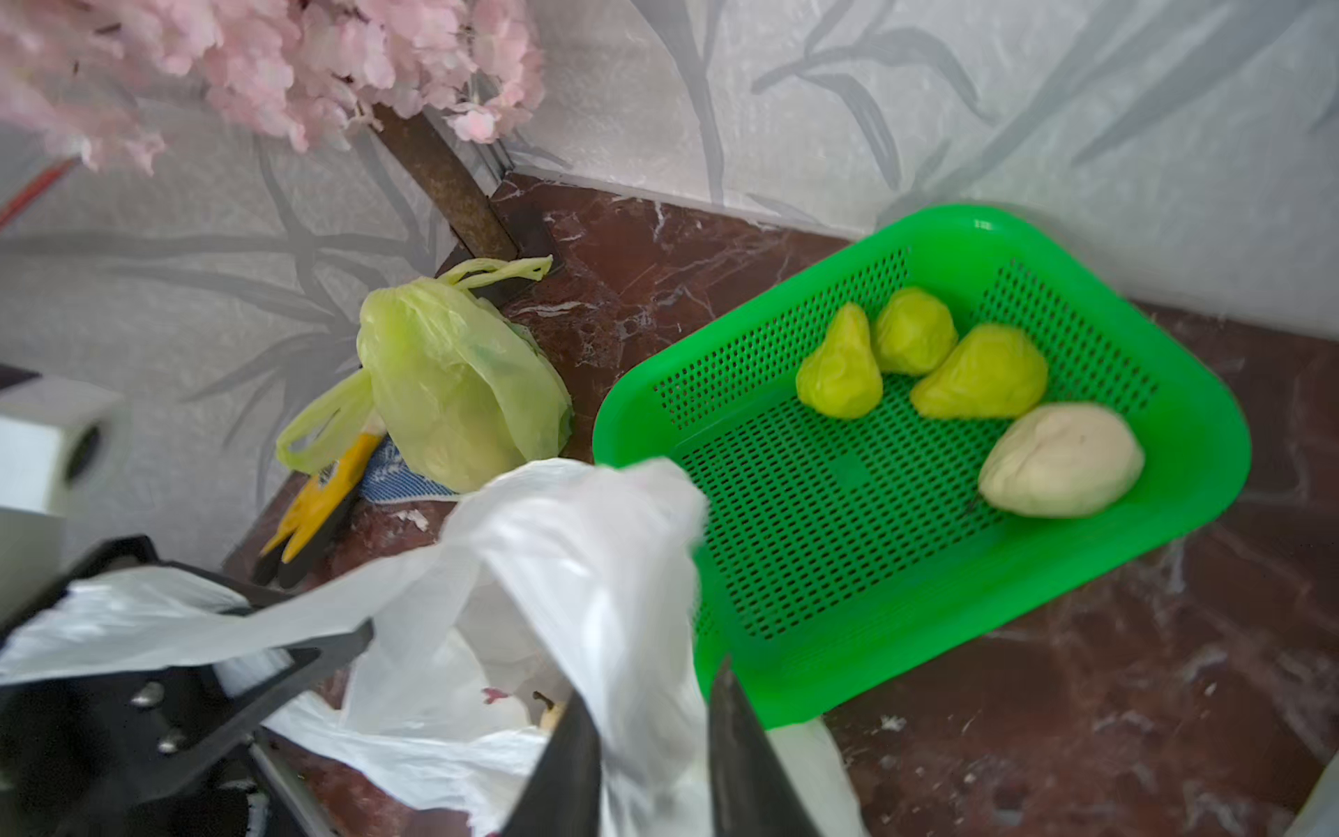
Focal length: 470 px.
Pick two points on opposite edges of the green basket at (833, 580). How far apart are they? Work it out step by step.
Real size: about 27.1 cm
Opposite edges: (828, 258), (1007, 621)
Size in the image = sqrt((1007 - 828)^2 + (621 - 258)^2) = 405 px
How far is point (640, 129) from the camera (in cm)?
58.3
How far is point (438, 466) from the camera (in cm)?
44.5
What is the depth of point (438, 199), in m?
0.538
